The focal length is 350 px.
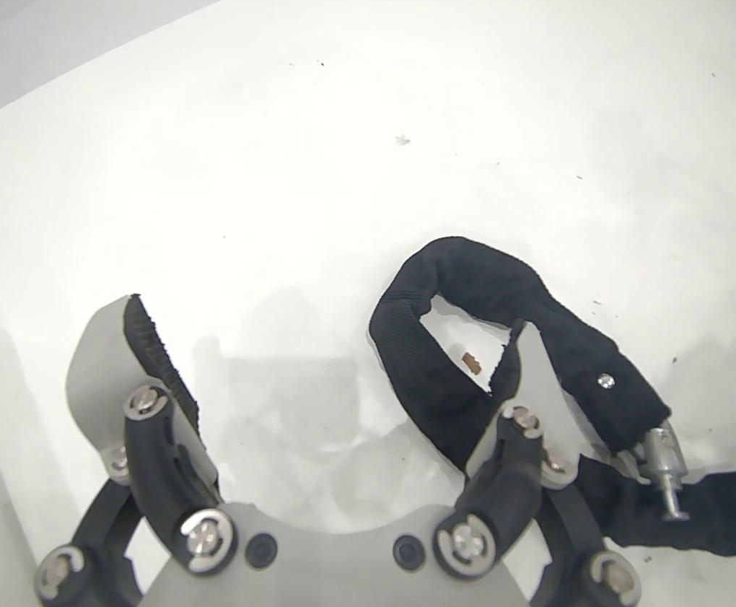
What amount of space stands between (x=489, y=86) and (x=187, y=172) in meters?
0.198

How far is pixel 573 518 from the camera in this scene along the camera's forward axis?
0.250ft

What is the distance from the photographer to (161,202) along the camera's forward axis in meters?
0.183

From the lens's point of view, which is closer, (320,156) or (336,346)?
(336,346)

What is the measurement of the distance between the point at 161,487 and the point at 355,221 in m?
0.154

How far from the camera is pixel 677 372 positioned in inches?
6.93

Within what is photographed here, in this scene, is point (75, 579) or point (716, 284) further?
point (716, 284)

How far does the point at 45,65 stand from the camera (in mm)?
231

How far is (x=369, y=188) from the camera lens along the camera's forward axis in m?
0.196

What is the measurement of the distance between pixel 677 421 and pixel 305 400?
0.585ft

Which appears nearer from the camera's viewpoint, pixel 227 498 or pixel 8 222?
pixel 227 498

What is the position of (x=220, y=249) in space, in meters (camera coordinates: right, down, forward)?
(-0.078, -0.029, 0.177)

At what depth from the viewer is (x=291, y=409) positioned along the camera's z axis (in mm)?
156

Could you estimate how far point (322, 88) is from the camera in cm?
21.7

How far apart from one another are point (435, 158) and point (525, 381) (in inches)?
5.99

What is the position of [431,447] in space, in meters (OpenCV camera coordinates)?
(0.028, 0.064, 0.156)

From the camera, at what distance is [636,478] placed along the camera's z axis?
15.3 centimetres
